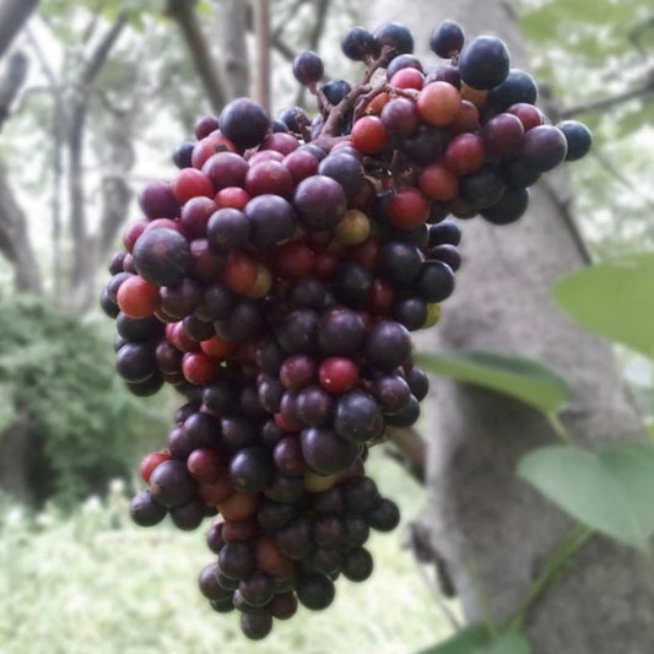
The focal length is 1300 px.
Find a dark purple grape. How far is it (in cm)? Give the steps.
Position in the image: (327, 450)
Endpoints: (301, 439), (352, 461)
Apparent span = sqrt((352 - 301)**2 + (461 - 439)**2) = 56 px
Actual span ~ 1.4 cm
Depth = focal length * actual span / apparent span = 1300 * 1.4 / 56 = 32.5 cm
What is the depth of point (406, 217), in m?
0.34
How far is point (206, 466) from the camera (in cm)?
35.1
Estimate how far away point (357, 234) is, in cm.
33.7
